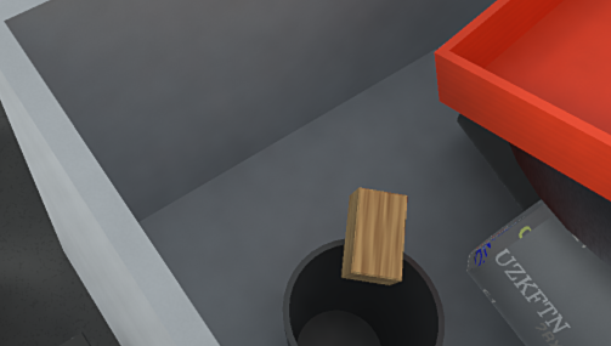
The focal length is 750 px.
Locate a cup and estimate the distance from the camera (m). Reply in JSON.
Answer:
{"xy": [360, 329], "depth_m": 0.437}

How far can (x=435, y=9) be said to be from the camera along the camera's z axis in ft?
1.59

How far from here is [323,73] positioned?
45.5cm

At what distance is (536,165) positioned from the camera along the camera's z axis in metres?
0.34

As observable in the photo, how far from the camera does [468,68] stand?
32.1cm

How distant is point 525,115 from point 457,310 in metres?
0.18

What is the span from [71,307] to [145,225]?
65 mm

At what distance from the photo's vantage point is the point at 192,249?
45.1cm

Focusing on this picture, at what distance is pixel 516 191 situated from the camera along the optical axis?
45.6 centimetres

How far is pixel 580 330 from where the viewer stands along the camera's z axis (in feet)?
1.16

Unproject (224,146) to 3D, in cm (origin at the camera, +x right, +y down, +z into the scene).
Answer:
(-4.8, -1.6, 44.6)

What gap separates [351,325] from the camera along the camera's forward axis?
1.436 ft

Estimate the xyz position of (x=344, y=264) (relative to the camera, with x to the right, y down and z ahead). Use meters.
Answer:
(0.019, 0.044, 0.373)

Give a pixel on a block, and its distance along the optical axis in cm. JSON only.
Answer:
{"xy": [374, 237], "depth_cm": 36.2}
